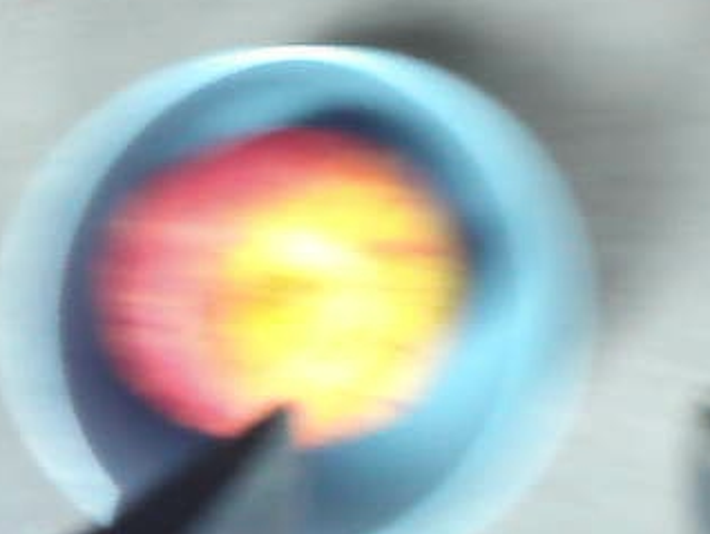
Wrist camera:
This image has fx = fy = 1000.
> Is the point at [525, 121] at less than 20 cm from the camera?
No
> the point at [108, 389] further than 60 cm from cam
No
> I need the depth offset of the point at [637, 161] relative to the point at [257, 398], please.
The point at [637, 161] is farther by 4.1 cm.
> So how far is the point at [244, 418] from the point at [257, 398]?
Estimated: 0.6 cm.
